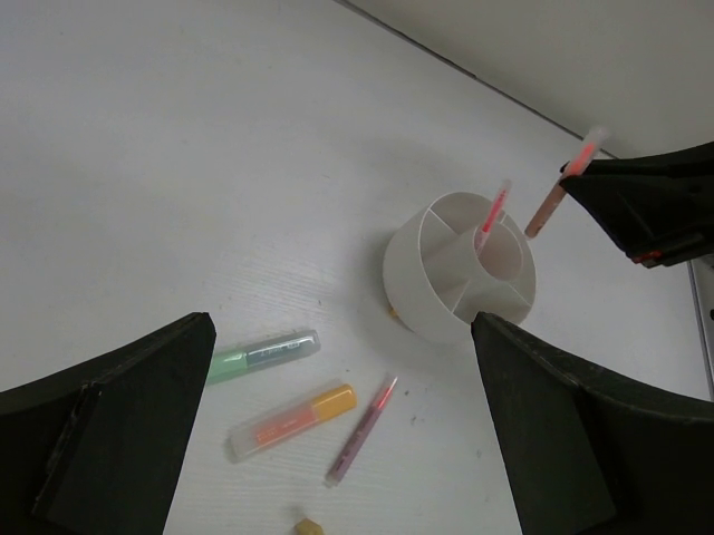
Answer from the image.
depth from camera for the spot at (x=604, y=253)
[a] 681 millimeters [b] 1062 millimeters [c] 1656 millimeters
a
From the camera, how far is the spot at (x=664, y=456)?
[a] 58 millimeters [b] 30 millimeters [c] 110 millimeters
a
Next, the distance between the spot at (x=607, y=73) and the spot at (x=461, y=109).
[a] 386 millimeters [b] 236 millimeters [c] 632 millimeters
b
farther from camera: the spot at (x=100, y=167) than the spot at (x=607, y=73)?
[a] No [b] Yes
a
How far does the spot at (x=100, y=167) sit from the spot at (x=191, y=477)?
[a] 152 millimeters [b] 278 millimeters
b
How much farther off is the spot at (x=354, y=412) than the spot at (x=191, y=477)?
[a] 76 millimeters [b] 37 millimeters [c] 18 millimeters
a
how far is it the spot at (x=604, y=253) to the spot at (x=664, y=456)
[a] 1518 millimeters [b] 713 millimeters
b
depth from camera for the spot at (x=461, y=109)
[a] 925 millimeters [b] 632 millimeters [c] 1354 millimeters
b
